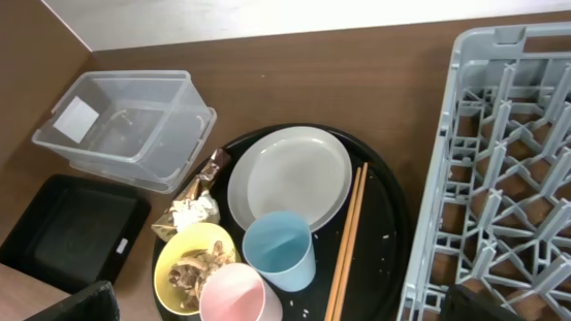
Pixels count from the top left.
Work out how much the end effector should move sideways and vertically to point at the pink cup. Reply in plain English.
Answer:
Shift it 1.7 in left and 9.0 in down.
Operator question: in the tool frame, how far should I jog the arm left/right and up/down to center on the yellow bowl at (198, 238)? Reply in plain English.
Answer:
The alignment correction needed for the yellow bowl at (198, 238) in the tool frame is 4.3 in left and 7.9 in down.
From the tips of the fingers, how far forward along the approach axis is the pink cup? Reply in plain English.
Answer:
8.9 in from the fingertips.
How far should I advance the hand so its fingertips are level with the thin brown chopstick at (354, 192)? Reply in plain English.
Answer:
Approximately 12.9 in.
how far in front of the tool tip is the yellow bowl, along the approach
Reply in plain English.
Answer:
Roughly 12.5 in ahead of the tips.
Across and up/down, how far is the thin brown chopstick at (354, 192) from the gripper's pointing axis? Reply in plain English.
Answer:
To line the gripper up with the thin brown chopstick at (354, 192) in its own frame, it should move 4.1 in right and 5.2 in down.
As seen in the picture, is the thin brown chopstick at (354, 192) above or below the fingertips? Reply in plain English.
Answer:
The thin brown chopstick at (354, 192) appears above the fingertips in the picture.
